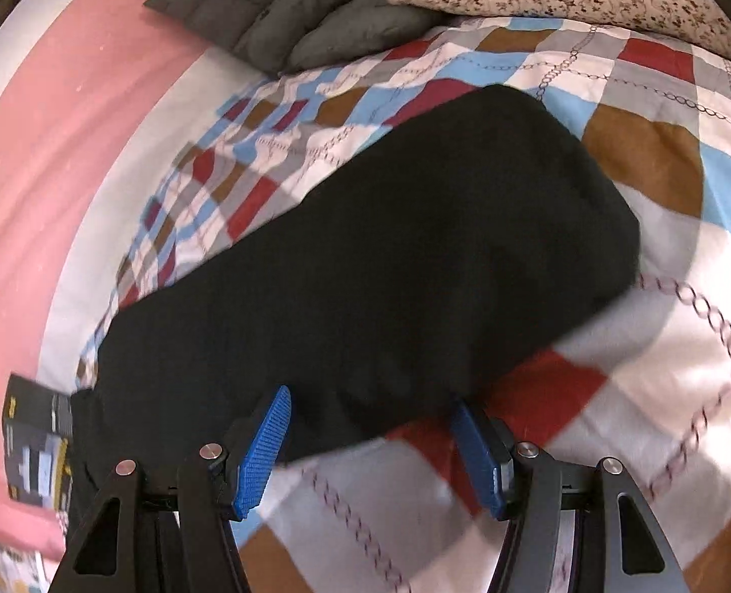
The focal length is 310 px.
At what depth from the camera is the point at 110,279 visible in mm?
590

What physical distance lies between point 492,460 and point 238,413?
0.392 ft

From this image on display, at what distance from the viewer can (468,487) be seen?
8.8 centimetres

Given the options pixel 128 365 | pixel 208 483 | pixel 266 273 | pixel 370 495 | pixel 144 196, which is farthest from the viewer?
pixel 144 196

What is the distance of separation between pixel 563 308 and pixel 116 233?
834mm

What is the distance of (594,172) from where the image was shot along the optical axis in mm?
89

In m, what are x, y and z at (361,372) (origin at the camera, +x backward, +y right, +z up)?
(-0.115, -0.001, -0.029)

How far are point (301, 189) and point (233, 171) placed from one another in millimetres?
236

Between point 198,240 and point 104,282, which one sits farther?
point 104,282

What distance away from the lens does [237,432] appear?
0.265 feet

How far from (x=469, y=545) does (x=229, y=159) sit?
1.714 feet

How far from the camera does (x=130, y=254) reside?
572 millimetres

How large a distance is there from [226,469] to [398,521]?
6.9 cm

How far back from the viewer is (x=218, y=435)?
0.136m

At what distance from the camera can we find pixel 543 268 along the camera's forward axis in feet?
0.297

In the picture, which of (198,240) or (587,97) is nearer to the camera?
(587,97)

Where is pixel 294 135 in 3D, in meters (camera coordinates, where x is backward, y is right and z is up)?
(-0.313, -0.080, 0.184)

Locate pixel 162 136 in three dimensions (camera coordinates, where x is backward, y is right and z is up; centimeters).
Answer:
(-54.1, -47.1, 38.0)

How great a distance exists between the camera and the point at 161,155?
1.840 feet

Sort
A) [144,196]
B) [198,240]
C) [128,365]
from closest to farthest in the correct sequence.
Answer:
[128,365]
[198,240]
[144,196]

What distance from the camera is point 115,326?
0.676 ft

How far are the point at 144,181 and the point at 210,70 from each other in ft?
1.007
